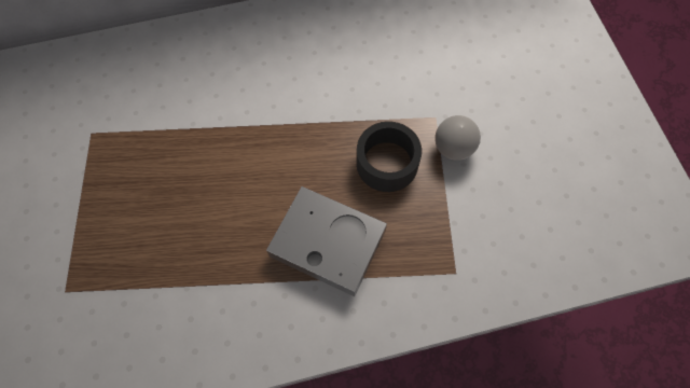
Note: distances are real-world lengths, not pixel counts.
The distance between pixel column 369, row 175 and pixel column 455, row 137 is 140 mm.
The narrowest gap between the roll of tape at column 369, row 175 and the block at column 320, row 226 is 55 mm.
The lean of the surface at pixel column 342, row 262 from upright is 90°.
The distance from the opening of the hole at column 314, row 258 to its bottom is 16 mm.
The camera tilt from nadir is 23°.
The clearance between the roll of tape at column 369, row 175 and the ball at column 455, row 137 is 27 mm.
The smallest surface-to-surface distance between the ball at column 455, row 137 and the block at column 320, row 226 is 146 mm.
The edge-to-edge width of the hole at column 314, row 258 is 23 mm.
